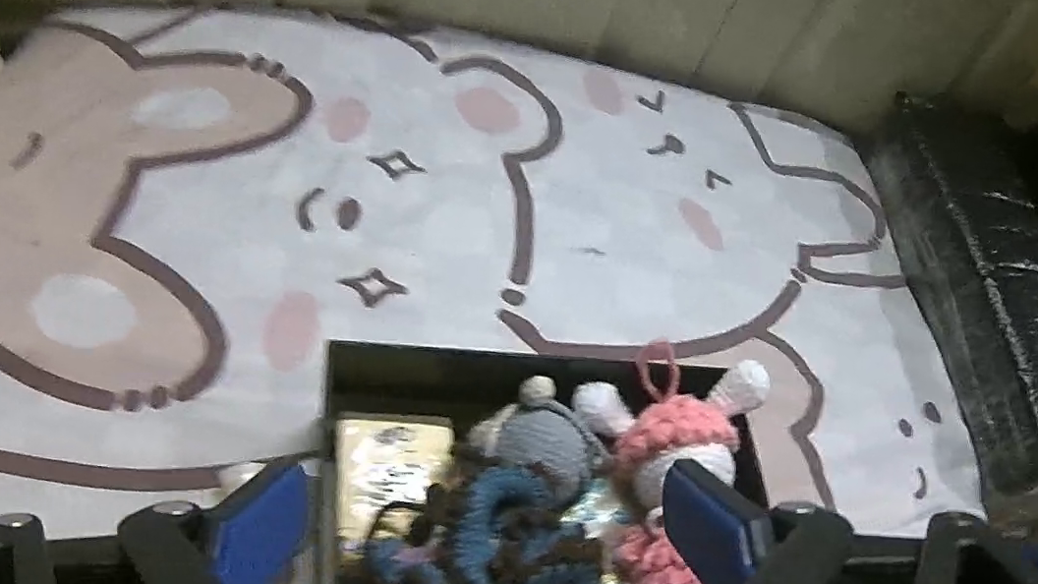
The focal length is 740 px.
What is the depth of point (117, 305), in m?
0.359
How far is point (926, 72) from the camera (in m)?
0.567
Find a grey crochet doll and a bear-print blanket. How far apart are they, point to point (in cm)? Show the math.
Grey crochet doll: pixel (538, 429), depth ≈ 31.8 cm
Bear-print blanket: pixel (123, 261), depth ≈ 37.6 cm
Gap in the image plane ≈ 23.8 cm
Depth gap = 37.6 - 31.8 = 5.8 cm
Total distance = sqrt(gap in the image plane^2 + depth gap^2) = sqrt(23.8^2 + 5.8^2) = 24.5 cm
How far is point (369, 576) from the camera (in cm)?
26.2
